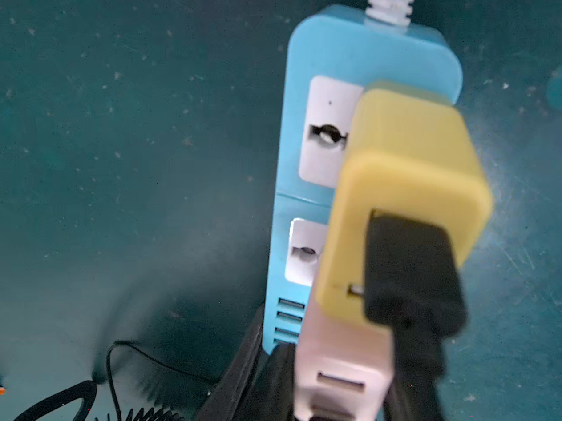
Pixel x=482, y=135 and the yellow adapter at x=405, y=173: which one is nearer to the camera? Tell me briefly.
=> Closer: the yellow adapter at x=405, y=173
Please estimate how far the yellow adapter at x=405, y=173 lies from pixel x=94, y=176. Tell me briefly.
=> ~0.175 m
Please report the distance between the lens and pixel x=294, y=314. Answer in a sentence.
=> Its depth is about 0.124 m.
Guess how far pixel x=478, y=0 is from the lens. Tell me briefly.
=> Roughly 0.085 m from the viewpoint.
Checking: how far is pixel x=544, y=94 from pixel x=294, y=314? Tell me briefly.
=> Looks like 0.122 m.
